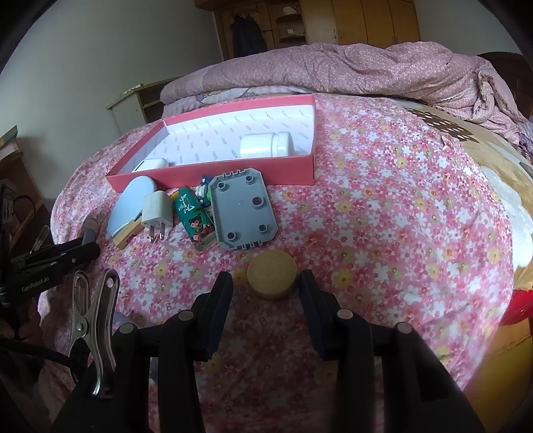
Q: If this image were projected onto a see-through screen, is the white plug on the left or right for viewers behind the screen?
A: right
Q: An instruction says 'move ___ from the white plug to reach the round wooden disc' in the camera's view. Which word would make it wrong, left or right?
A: left
